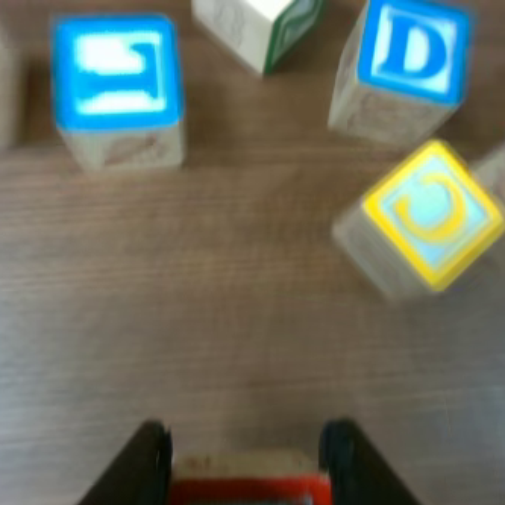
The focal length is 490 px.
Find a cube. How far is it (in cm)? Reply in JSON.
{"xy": [117, 75], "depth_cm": 12.8}
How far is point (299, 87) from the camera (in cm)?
16.8
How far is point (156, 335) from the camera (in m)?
0.15
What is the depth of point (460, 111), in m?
0.17
